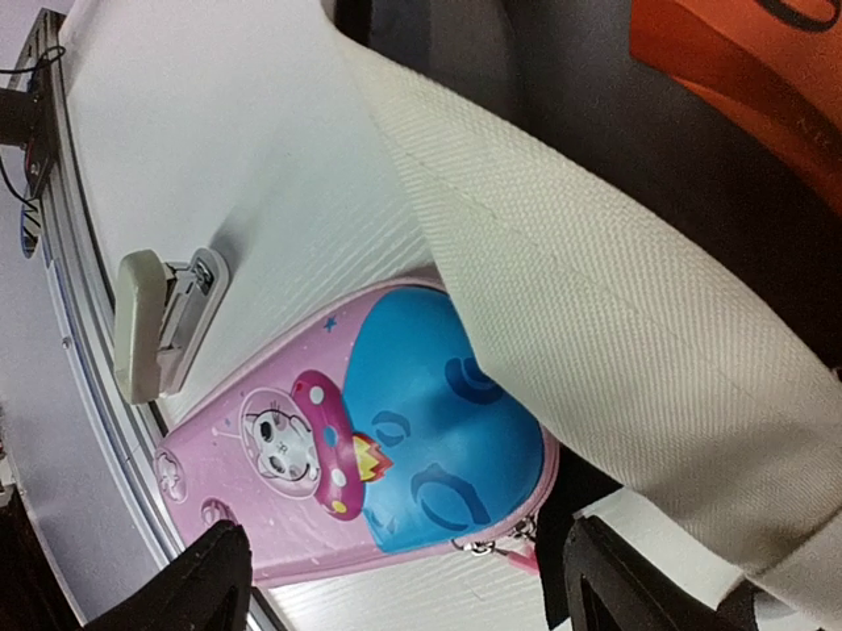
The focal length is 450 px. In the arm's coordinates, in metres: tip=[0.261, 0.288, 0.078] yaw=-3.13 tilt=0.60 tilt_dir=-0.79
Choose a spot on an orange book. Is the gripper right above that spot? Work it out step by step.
Orange book: pixel (761, 59)
Going straight down, the gripper lands at: (476, 480)
Gap right in the picture ≈ 0.082 m
Gap up in the picture ≈ 0.113 m
Picture right, in the arm's axes = (cos(yaw), sin(yaw)) = (cos(-3.13), sin(-3.13)) = (-1.000, -0.012)
Picture up, in the arm's axes = (-sin(yaw), cos(yaw)) = (0.012, -1.000)
Move = gap right × picture right + gap up × picture up = 0.082 × (-1.000, -0.012) + 0.113 × (0.012, -1.000) = (-0.081, -0.114) m
New position = tip + move = (0.261, 0.288) + (-0.081, -0.114) = (0.180, 0.174) m
Distance to move = √((-0.081)² + (-0.114)²) = 0.140 m
Lined up (within 0.02 m)? 0.140 ≥ 0.02, so no
